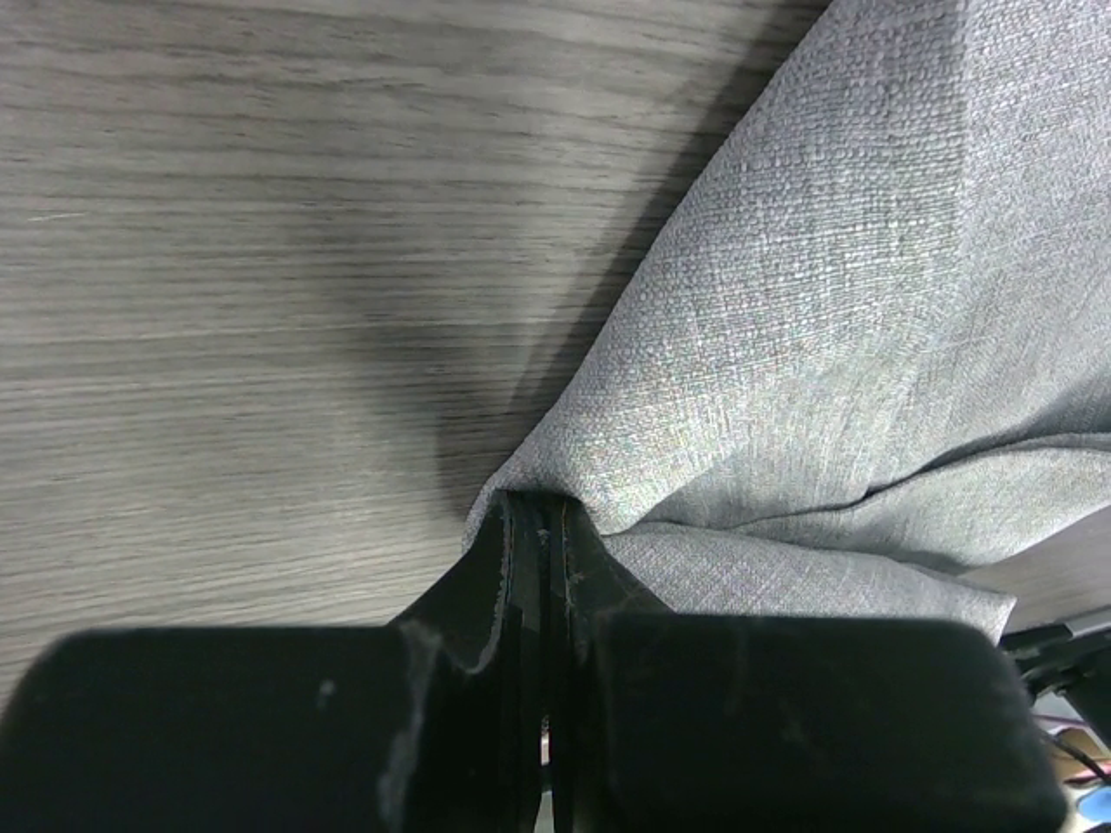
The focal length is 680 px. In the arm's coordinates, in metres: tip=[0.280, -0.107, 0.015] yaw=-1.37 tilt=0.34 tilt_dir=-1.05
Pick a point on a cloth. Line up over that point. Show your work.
Cloth: at (839, 398)
Spot straight below the gripper: (535, 489)
Error right in the image ~ 0.073 m
Error up in the image ~ 0.011 m
Image right, in the arm's axes = (cos(yaw), sin(yaw)) = (cos(-1.37), sin(-1.37)) = (0.199, -0.980)
Image up, in the arm's axes = (-sin(yaw), cos(yaw)) = (0.980, 0.199)
Move = error right * image right + error up * image up = 0.073 * (0.199, -0.980) + 0.011 * (0.980, 0.199) = (0.025, -0.069) m
Goal = tip + move = (0.280, -0.107) + (0.025, -0.069) = (0.305, -0.176) m
Length of the move = sqrt(0.025**2 + (-0.069)**2) = 0.073 m
Lined up to begin with (within 0.02 m)? 0.073 >= 0.02, so no
